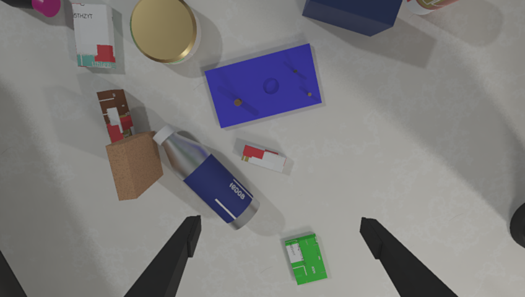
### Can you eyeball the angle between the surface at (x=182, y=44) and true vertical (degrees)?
90°.

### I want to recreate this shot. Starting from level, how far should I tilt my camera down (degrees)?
77°.

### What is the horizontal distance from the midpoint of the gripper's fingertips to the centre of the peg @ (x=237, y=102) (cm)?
5.1 cm.

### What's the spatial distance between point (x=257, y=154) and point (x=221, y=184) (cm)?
6.7 cm.

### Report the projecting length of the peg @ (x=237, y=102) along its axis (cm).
2.5 cm.

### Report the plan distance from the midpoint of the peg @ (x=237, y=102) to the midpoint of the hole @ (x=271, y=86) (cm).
5.0 cm.

